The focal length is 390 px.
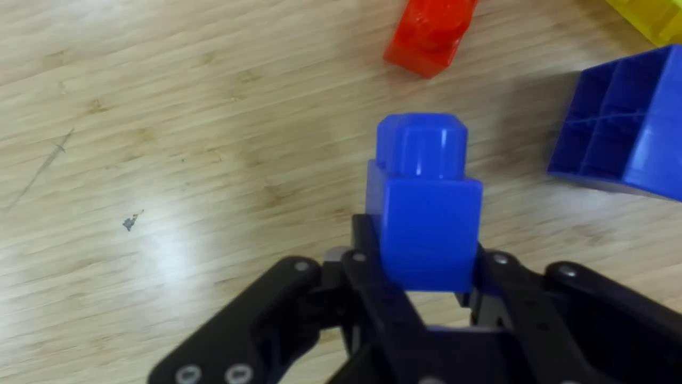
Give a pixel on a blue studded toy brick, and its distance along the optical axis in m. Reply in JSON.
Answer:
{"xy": [430, 226], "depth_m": 0.131}

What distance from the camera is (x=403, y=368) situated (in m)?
0.073

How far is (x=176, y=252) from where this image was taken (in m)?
0.241

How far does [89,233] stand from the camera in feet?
0.787

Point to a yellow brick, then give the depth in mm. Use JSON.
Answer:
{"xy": [656, 20], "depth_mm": 211}

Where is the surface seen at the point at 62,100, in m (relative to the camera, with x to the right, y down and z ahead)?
(-0.164, -0.055, 0.230)

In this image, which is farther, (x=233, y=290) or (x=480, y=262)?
(x=233, y=290)

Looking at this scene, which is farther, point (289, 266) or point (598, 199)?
point (598, 199)

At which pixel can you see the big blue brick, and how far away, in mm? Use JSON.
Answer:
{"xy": [628, 122], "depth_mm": 184}

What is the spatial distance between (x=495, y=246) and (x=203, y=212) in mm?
180

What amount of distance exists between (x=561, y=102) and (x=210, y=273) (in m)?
0.235

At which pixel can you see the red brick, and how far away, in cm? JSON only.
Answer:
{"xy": [430, 34], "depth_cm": 17.6}

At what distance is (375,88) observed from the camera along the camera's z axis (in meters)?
0.228

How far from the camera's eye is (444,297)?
243 millimetres

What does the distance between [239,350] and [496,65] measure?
210mm

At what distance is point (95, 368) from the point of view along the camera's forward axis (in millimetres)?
250

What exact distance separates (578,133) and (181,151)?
0.751 ft

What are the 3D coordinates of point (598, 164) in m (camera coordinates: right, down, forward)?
(0.131, -0.015, 0.199)

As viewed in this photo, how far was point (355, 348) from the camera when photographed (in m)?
0.105

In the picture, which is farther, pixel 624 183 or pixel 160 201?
pixel 160 201

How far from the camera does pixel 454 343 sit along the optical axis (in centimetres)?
9.2
